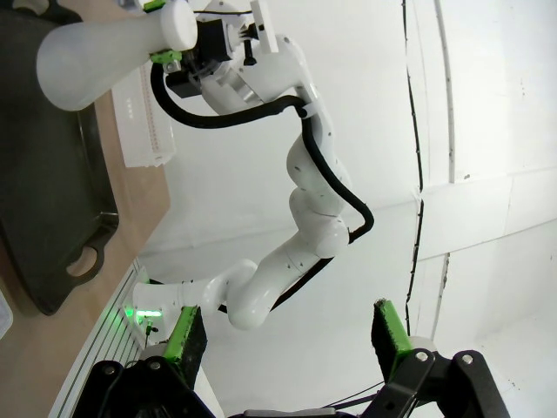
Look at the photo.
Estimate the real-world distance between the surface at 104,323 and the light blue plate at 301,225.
I can't spot any light blue plate.
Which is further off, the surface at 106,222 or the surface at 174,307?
the surface at 174,307
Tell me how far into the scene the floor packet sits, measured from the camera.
I don't see any floor packet in this image.
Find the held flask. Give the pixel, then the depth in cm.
100,52, 24 centimeters
